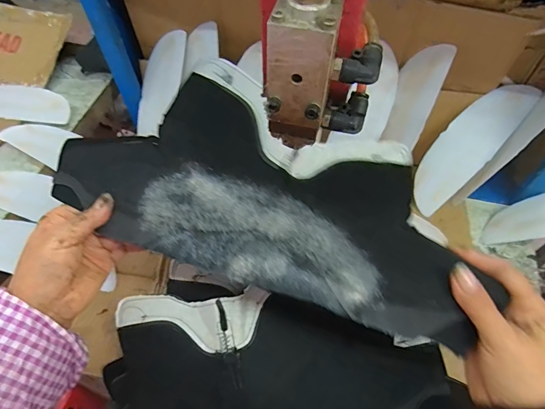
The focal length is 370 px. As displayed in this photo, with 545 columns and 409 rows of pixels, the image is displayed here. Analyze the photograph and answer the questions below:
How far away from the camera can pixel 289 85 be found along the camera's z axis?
0.21 meters

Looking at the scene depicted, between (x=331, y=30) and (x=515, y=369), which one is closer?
(x=331, y=30)

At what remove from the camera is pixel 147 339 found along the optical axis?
433 mm

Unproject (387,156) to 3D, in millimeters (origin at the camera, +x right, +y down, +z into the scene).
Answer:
(120, -51, 395)

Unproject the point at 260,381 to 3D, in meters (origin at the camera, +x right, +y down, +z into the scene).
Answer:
(-0.013, 0.182, 0.385)

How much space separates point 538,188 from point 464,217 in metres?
0.10

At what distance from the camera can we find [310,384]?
388mm

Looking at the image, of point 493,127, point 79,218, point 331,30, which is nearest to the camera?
point 331,30

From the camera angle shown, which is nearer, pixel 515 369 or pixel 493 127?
pixel 515 369

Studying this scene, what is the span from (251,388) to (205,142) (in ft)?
0.83

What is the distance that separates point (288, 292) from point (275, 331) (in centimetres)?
12.1

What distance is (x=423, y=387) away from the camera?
36.9cm

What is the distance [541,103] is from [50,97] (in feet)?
2.49

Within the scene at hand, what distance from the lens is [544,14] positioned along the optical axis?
1.398 feet

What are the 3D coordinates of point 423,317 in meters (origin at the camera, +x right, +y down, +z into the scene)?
(0.116, 0.087, 0.289)

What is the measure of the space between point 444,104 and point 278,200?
336 mm

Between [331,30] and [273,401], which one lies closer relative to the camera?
[331,30]

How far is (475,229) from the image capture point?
559mm

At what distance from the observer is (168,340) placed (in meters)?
0.42

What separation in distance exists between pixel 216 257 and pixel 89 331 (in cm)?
27.1

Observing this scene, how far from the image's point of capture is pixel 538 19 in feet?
1.42

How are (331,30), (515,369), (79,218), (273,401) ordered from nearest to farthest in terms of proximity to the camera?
(331,30)
(515,369)
(79,218)
(273,401)

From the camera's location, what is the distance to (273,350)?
1.308 ft
